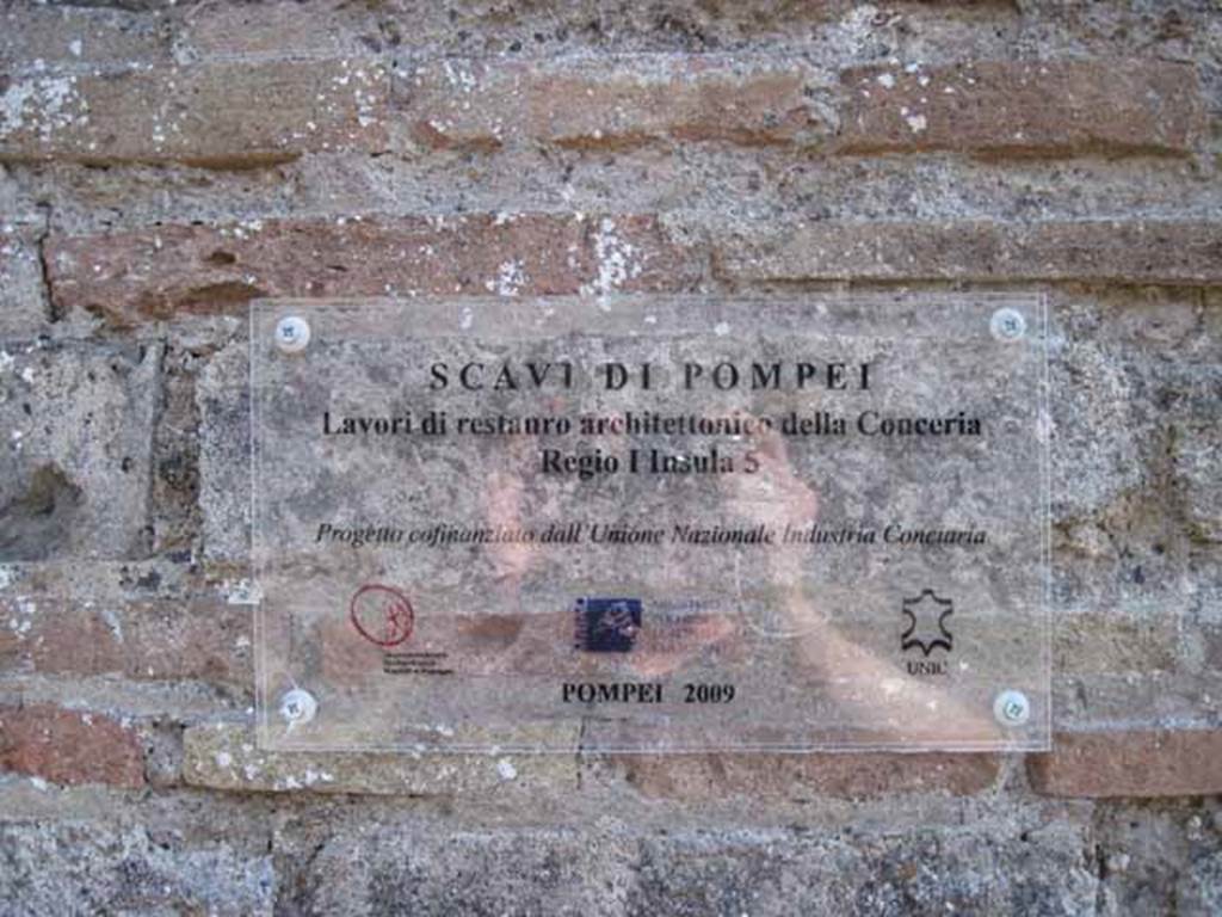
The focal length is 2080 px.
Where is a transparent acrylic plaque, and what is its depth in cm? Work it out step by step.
Location: (654, 521)
Edges: (257, 521), (1045, 527)
Size in pixels = √((1045 − 257)² + (527 − 521)²) = 788 px
Physical size ≈ 34.5 cm
Depth = focal length × physical size ÷ size in pixels = 2080 × 34.5 ÷ 788 = 91.1 cm
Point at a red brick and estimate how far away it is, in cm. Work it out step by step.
Location: (359, 263)
Edges: (51, 272), (687, 253)
Size in pixels = √((687 − 51)² + (272 − 253)²) = 636 px
Physical size ≈ 28.0 cm
Depth = focal length × physical size ÷ size in pixels = 2080 × 28.0 ÷ 636 = 91.6 cm
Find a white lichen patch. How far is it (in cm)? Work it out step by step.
Location: (611, 260)
Edges: (606, 295), (613, 220)
Size in pixels = √((613 − 606)² + (295 − 220)²) = 75 px
Physical size ≈ 3.3 cm
Depth = focal length × physical size ÷ size in pixels = 2080 × 3.3 ÷ 75 = 91.5 cm
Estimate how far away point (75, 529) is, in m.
0.934
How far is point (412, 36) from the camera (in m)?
0.932
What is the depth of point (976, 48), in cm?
92.6
